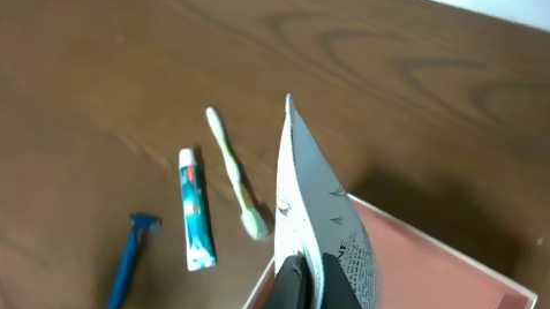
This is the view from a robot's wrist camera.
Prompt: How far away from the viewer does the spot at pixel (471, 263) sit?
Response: 28.0 centimeters

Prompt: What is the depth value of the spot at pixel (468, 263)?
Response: 28.3 centimeters

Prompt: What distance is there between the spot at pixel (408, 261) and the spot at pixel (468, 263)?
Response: 9.6 centimeters

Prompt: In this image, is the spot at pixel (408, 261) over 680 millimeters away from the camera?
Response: No

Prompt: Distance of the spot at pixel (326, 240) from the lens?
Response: 9.9 centimeters

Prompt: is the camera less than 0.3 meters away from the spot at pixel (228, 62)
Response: No

